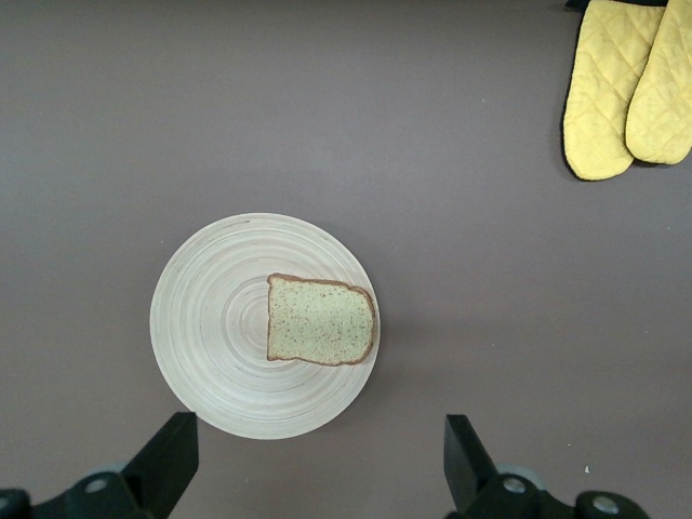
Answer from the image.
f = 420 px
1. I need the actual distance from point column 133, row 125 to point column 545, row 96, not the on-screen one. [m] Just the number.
0.549
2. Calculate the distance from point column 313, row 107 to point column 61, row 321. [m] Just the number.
0.460
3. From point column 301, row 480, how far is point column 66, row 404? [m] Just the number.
0.353
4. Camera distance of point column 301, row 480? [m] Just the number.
0.597
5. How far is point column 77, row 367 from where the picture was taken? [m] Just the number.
0.589
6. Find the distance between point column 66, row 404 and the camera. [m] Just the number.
0.594
